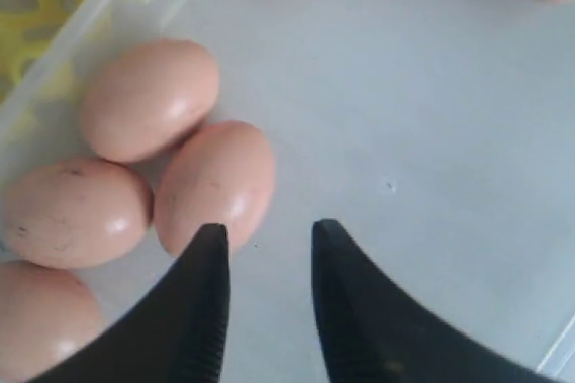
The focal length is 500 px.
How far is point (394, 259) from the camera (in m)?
0.220
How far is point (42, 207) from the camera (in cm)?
17.6
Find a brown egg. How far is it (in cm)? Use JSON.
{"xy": [214, 187], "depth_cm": 17.4}
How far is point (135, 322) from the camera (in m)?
0.077
